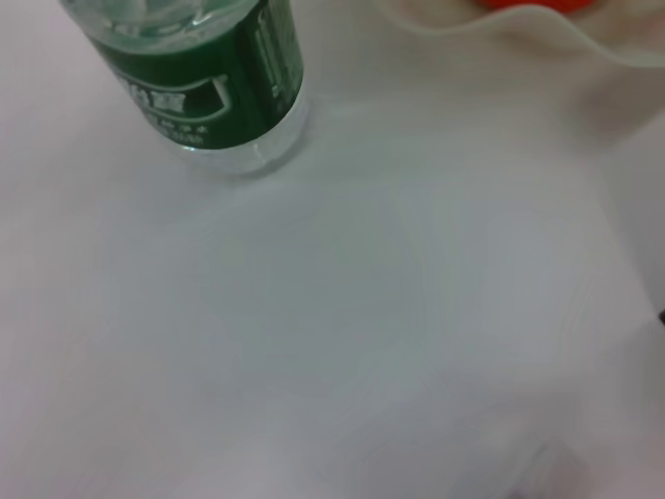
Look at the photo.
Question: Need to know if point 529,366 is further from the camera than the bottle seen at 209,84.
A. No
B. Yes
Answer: B

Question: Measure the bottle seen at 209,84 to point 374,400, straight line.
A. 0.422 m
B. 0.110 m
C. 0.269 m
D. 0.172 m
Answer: B

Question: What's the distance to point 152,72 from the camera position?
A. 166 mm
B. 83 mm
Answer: A

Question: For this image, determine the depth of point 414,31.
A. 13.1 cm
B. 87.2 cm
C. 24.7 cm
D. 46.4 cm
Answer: C

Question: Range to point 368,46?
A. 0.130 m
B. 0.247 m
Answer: B

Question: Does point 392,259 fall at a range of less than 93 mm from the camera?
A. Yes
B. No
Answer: B

